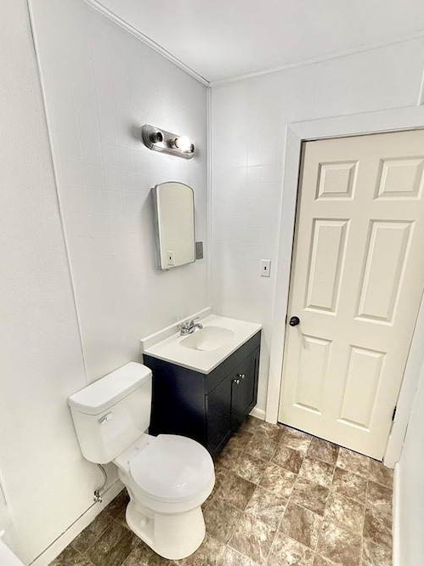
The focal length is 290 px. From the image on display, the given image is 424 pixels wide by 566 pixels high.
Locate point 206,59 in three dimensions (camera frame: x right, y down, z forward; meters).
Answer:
(-0.03, -1.15, 1.65)

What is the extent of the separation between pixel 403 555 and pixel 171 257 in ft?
5.78

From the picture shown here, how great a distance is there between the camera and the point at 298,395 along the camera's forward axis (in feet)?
6.52

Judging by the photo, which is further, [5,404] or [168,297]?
[168,297]

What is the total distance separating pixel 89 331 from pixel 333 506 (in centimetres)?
158

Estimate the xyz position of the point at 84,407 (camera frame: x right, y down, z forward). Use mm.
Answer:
(-547, 543, 1247)

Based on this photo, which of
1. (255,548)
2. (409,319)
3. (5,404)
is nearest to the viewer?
(5,404)

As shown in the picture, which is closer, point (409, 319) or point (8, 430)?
point (8, 430)

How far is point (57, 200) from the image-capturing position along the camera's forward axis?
121 centimetres

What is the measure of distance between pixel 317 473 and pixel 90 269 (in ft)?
5.71

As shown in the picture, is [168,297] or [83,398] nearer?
[83,398]

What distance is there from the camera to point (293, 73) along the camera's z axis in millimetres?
1655

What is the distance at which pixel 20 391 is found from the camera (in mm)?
1130

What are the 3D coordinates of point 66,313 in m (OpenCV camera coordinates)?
(-0.61, 0.14, 1.27)

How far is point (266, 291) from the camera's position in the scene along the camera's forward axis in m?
1.95

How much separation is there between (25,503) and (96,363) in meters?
0.61

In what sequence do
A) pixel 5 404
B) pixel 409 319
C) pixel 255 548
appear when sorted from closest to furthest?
pixel 5 404
pixel 255 548
pixel 409 319

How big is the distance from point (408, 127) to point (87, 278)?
1.63 m

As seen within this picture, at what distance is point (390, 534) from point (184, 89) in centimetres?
258

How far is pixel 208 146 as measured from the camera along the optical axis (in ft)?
6.55

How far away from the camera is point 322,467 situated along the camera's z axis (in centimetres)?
172

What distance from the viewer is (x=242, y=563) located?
1.22m

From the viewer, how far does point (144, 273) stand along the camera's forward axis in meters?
1.62
